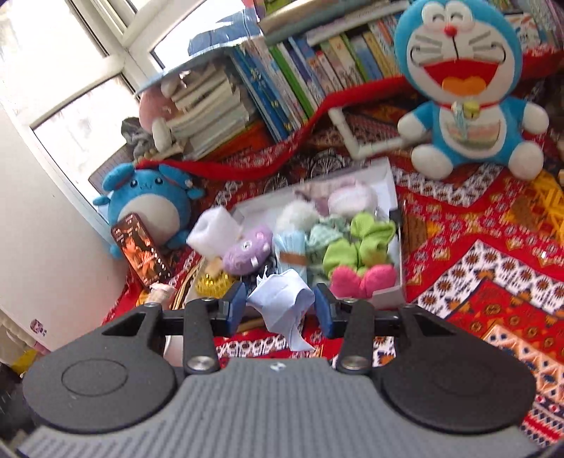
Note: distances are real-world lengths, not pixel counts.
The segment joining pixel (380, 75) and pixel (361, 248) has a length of 14in.
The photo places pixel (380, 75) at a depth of 16in.
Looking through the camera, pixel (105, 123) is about 24in away.
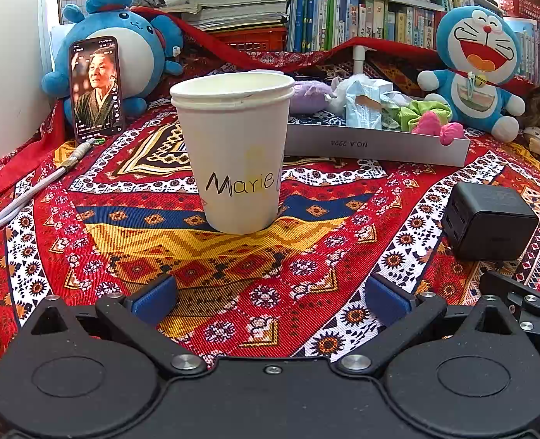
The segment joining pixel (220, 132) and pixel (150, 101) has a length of 18in.
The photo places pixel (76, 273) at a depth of 6in.
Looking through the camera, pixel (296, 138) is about 11in away.
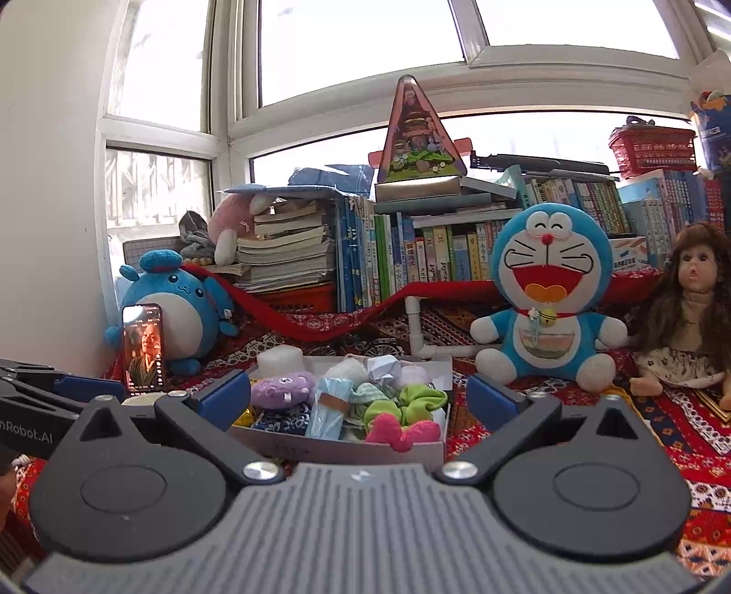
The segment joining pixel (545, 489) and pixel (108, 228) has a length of 31in.
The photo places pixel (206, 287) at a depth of 24in.
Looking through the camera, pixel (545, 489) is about 2in away.
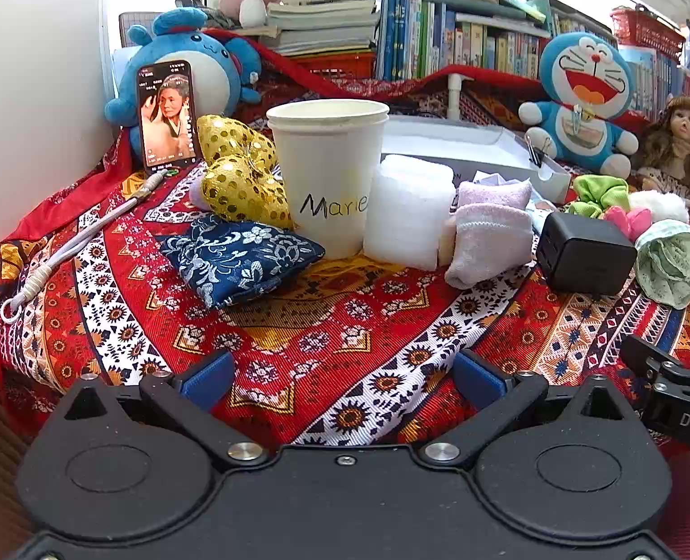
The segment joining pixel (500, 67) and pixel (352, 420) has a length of 27in.
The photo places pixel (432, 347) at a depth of 6in.
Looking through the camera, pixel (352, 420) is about 5in away.
